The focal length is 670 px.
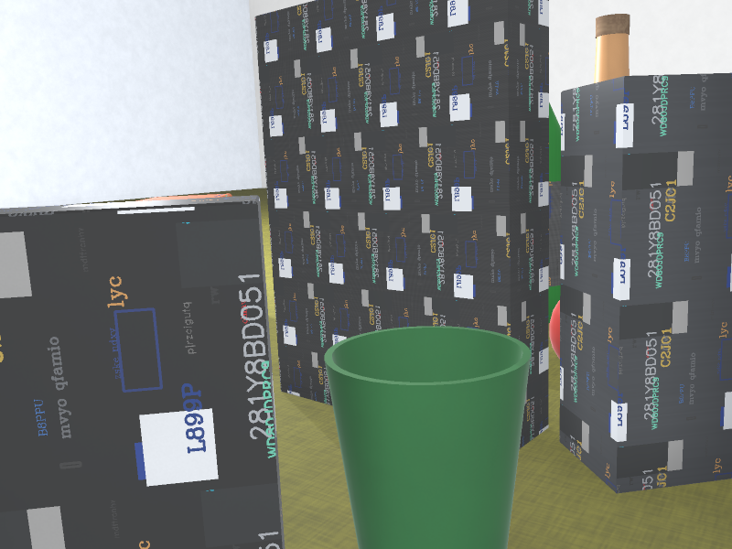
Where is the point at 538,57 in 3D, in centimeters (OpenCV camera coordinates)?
(10.1, -12.8, 39.3)

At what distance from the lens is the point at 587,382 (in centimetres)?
37.7

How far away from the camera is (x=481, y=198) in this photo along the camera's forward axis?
1.282 feet

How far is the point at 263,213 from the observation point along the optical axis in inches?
98.60

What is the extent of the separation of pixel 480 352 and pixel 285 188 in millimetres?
252

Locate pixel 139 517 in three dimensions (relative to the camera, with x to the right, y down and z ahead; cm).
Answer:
(-7.2, 7.7, 21.3)

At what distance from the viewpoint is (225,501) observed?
216 mm

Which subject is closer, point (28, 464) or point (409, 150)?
point (28, 464)

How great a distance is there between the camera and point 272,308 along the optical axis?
33.44 inches

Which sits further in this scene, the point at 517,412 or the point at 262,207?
the point at 262,207

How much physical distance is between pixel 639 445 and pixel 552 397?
0.147m

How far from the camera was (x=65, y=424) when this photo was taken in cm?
20.5

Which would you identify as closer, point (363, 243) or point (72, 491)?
point (72, 491)

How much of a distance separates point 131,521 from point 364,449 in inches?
3.25

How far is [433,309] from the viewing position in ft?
1.399

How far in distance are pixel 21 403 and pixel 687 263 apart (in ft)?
0.998

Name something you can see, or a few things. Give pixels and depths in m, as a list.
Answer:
- box (647, 279): 0.338 m

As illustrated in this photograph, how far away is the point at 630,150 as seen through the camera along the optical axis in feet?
1.067
